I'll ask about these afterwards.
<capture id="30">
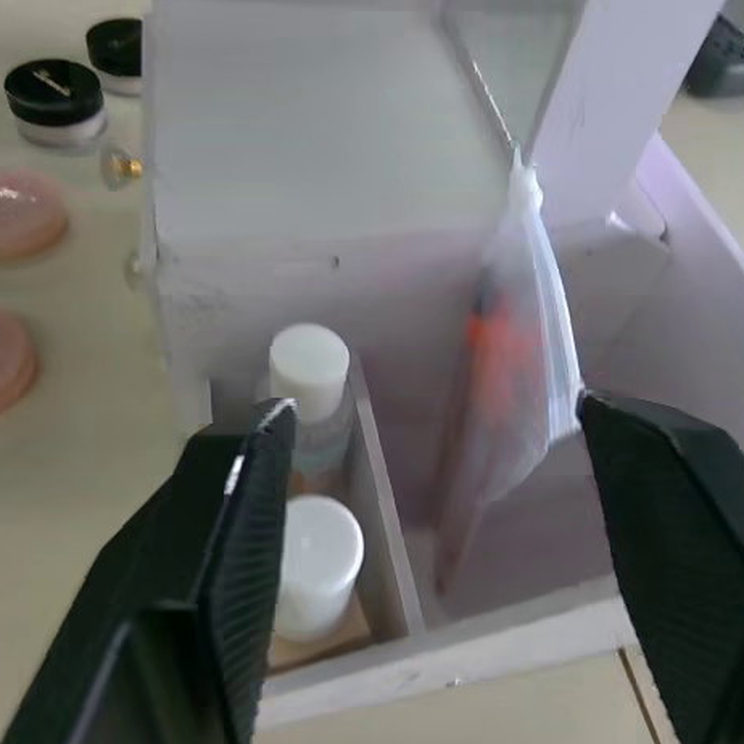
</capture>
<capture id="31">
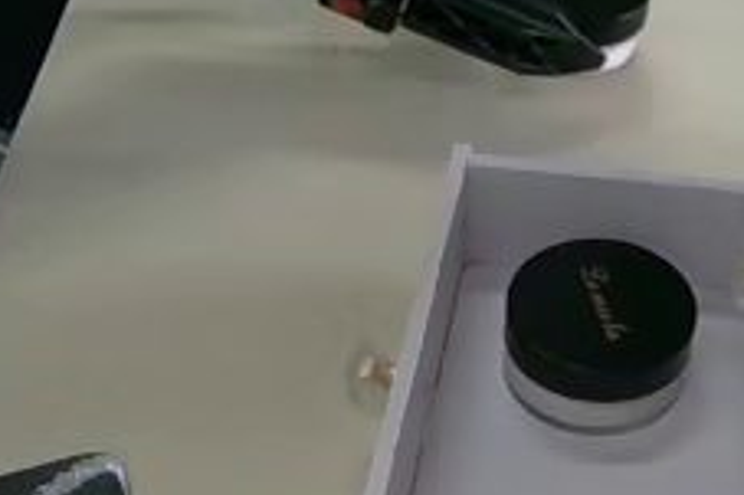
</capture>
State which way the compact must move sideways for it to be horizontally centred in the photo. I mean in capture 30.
right
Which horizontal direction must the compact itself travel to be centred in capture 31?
left
